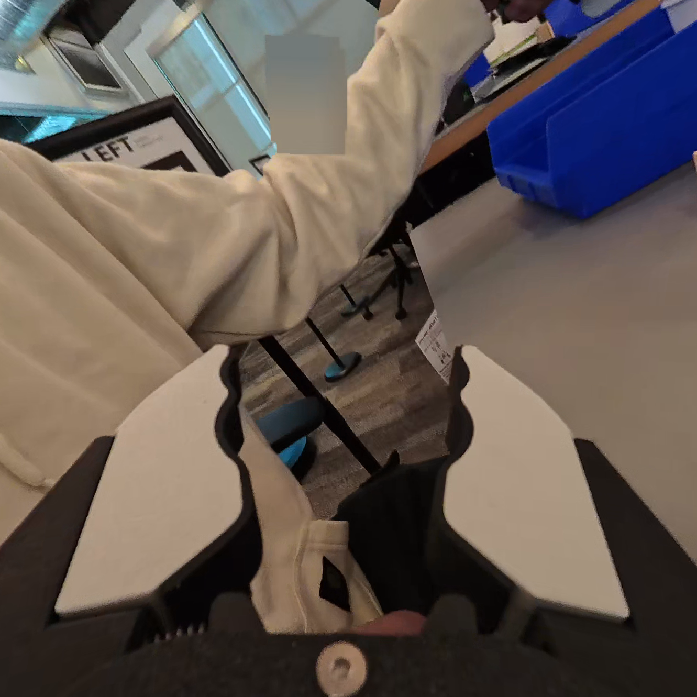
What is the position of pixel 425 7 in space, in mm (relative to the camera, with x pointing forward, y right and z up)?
(409, 70, 307)

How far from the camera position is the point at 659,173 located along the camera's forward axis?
1.292ft

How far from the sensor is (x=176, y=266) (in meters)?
0.376

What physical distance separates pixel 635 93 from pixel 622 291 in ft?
0.611

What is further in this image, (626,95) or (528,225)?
(528,225)

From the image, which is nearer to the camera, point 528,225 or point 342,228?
point 342,228

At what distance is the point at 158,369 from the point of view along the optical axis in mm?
306

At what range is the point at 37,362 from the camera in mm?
252

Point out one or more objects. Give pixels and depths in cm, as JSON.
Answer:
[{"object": "bin", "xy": [660, 93], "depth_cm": 36.2}, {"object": "grey table", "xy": [633, 365], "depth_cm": 23.6}]

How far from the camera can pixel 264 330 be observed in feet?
1.479

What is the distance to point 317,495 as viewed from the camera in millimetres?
1581

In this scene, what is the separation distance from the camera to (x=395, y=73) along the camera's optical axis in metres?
0.424

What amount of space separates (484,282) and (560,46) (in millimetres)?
606

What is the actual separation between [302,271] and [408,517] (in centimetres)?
27.8

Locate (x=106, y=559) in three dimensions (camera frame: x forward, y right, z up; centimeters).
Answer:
(6.2, -3.7, -3.3)

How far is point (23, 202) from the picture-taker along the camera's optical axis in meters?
0.301

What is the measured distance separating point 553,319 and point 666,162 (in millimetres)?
206
